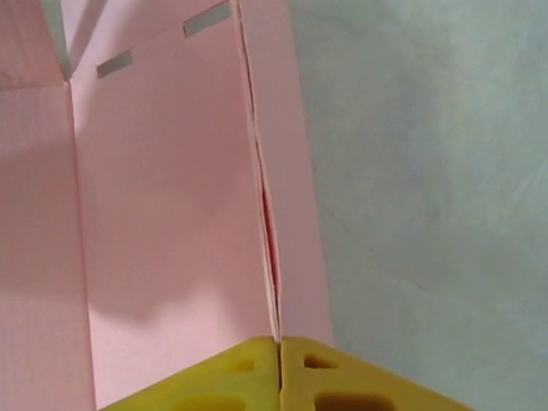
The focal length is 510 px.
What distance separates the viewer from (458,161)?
20.3cm

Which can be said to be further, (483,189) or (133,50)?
(483,189)

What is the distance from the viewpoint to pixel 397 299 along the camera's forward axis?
0.645ft

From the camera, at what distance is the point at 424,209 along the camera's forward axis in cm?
20.0

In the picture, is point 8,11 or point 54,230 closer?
point 8,11

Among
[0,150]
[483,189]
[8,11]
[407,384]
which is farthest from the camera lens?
[483,189]

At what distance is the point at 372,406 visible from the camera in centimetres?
7.3

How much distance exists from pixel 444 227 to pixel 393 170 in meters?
0.030

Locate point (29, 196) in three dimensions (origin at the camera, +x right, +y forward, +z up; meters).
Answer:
(-0.088, 0.183, 0.003)

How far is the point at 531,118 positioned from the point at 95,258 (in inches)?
7.02

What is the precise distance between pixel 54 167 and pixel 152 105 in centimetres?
5.1

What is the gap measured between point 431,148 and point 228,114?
95 millimetres

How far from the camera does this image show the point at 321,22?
200 millimetres

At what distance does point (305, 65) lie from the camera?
0.198 metres

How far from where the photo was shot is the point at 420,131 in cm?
20.2

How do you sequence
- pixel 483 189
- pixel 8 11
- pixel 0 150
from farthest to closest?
1. pixel 483 189
2. pixel 0 150
3. pixel 8 11

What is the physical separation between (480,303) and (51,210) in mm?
165

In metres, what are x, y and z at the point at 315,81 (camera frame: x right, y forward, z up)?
(0.016, 0.198, 0.049)

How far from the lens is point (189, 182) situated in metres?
0.153

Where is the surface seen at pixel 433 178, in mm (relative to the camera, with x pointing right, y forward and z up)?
(63, 201, 11)

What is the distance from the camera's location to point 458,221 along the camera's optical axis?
0.201 meters

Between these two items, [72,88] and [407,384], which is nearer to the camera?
[407,384]

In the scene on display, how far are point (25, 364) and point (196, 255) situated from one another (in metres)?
0.080
